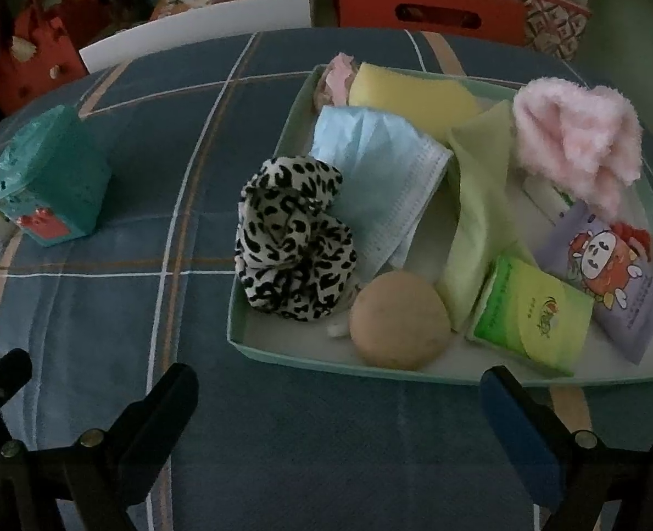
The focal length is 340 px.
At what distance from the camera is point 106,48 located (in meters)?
0.39

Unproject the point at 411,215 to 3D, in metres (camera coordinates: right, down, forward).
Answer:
(0.041, -0.024, 0.162)

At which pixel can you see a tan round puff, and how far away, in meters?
(398, 328), 0.153 meters

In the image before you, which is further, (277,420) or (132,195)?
(132,195)

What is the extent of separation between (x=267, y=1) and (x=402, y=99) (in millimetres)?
358

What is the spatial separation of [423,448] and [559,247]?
137 mm

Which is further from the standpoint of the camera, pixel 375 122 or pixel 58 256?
pixel 58 256

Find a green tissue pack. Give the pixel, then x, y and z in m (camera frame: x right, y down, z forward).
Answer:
[530, 317], at (0.100, 0.025, 0.143)

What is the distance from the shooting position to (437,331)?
0.506 feet

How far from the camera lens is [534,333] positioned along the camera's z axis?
5.53 inches

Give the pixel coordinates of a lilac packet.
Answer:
(610, 276)

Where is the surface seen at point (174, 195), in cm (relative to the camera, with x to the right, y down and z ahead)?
(-11.0, -5.1, 22.5)

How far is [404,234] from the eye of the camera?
16.7 cm

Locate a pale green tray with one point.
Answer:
(242, 336)

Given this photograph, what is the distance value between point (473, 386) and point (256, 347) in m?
0.11

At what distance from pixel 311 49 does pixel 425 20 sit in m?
0.25

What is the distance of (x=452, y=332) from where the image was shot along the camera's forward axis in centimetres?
16.5

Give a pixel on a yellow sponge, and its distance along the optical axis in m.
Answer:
(412, 97), 0.183 m

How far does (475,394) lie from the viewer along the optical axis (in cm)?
15.2

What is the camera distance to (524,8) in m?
0.38

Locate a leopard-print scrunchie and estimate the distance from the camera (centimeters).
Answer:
(294, 245), 14.0 centimeters

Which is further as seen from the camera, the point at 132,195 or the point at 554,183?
the point at 132,195

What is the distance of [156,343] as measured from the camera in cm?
17.4
